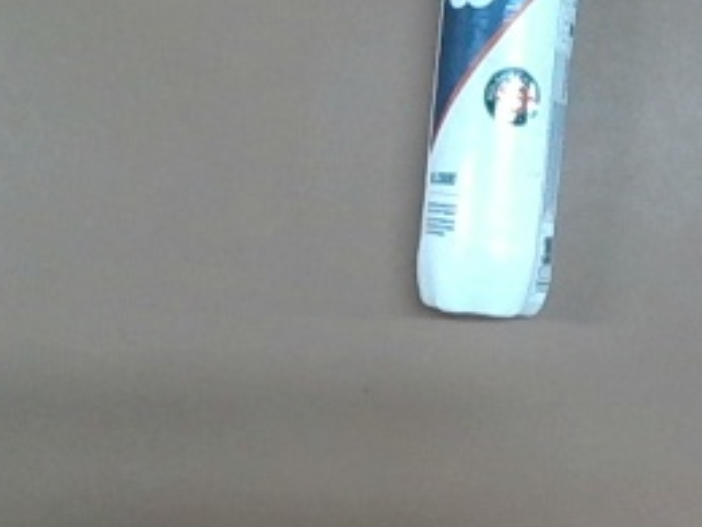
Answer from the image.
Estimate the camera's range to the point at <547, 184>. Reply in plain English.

From the lens, the point at <547, 184> is about 56.1cm away.

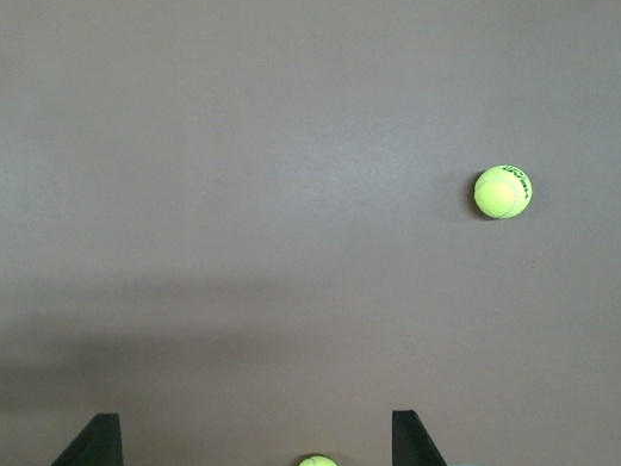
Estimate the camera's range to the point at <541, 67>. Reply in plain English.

From the lens, the point at <541, 67> is about 62.8cm away.

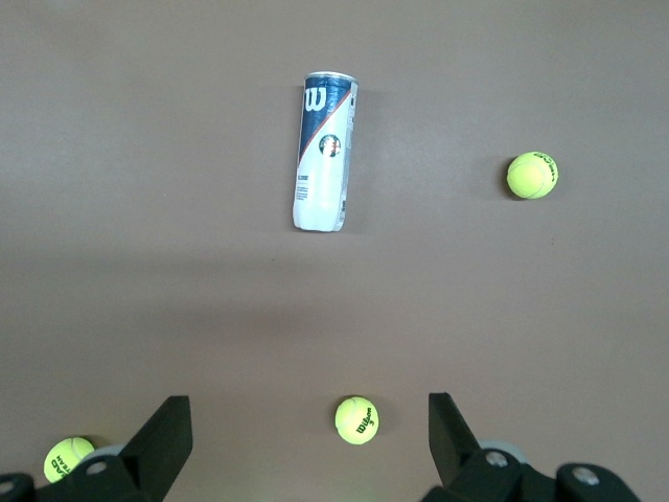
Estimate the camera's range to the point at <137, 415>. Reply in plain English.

From the lens, the point at <137, 415> is about 66.7cm away.

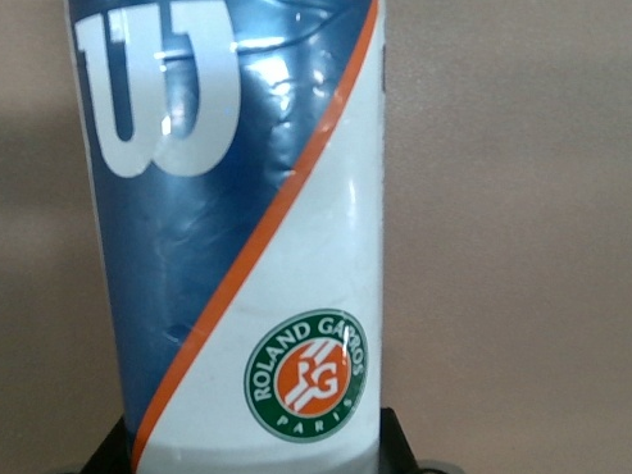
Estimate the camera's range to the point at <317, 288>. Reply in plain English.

From the lens, the point at <317, 288> is about 9.9cm away.

